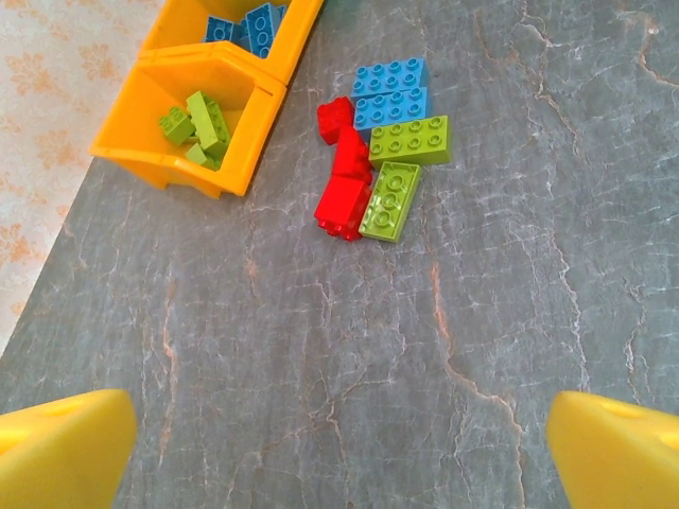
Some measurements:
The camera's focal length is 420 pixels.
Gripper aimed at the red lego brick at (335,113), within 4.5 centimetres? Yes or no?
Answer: yes
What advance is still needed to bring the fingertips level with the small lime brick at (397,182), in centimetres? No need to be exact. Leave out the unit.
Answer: 26
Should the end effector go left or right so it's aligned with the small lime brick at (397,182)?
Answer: right
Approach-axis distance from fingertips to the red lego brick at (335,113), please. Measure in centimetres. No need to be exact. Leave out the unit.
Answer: 32
